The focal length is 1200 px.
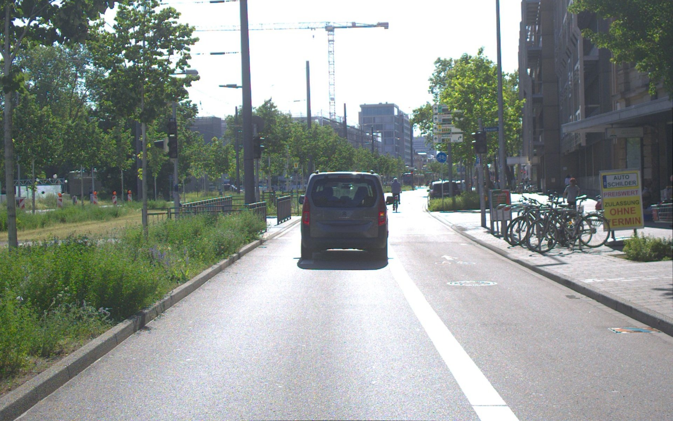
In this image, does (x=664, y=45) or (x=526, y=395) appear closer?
(x=526, y=395)

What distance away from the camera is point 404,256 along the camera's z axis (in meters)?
25.0

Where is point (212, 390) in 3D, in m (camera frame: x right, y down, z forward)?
(-0.92, 1.37, 9.04)

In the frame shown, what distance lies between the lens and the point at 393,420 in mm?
7972

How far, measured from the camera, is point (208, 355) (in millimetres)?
10784

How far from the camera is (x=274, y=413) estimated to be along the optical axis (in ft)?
26.6

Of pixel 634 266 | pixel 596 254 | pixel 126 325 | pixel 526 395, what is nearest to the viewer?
pixel 526 395

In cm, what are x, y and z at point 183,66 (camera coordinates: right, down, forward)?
(-300, -274, 2380)

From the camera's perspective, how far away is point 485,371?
397 inches

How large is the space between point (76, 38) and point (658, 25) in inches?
437

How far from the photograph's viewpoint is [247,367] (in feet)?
33.3

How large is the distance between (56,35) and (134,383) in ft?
19.0

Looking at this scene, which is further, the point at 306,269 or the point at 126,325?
the point at 306,269

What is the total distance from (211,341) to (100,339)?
1104mm

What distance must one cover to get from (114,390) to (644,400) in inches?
153

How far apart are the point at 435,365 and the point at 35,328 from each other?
3.41 metres

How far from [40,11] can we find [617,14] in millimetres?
10975

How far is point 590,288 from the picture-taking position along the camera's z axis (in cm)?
1712

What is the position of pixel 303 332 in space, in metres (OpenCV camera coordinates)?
(-0.32, 1.31, 12.54)

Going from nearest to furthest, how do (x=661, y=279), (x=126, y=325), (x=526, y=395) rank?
(x=526, y=395)
(x=126, y=325)
(x=661, y=279)

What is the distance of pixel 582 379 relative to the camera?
9710 millimetres

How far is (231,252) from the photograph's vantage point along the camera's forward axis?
23.3 meters

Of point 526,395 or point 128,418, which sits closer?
point 128,418
